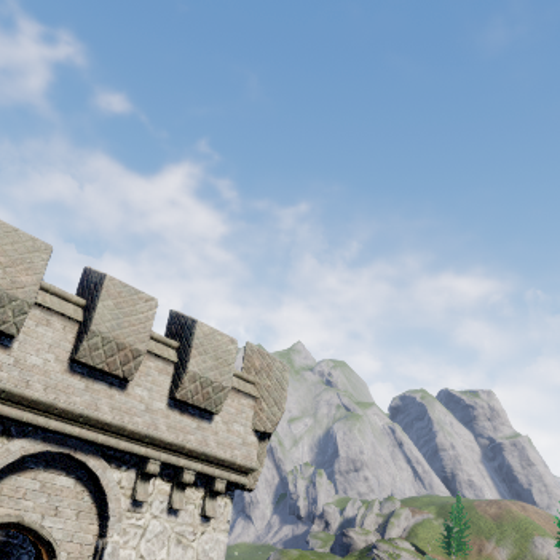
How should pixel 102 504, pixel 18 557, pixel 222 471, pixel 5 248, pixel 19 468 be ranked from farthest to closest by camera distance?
pixel 18 557 → pixel 222 471 → pixel 102 504 → pixel 19 468 → pixel 5 248

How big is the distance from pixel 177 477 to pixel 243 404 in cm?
245

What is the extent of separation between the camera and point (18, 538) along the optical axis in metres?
14.8

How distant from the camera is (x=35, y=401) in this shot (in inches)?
340

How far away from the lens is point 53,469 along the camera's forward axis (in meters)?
9.47

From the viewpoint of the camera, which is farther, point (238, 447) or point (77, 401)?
point (238, 447)

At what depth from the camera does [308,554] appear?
57149 millimetres

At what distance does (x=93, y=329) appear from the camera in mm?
9335

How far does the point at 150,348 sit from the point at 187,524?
4086 mm

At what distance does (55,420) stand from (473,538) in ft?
290

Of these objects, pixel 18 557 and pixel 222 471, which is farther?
pixel 18 557

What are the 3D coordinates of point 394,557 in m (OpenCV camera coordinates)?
(13.27, 33.96, 65.11)

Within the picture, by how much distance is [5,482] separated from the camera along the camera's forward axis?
8.77 meters

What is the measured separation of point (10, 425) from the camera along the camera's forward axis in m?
8.67

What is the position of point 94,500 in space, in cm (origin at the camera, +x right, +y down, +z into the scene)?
(-383, 454, 994)

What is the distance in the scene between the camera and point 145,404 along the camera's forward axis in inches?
413

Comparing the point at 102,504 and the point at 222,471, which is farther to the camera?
the point at 222,471

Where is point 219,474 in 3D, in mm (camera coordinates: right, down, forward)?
(-1483, 4541, 11726)

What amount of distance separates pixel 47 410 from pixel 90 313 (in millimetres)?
1982

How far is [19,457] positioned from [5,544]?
9046mm

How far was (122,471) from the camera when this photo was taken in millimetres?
10255

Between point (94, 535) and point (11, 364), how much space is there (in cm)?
400

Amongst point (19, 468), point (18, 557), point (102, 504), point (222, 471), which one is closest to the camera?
point (19, 468)
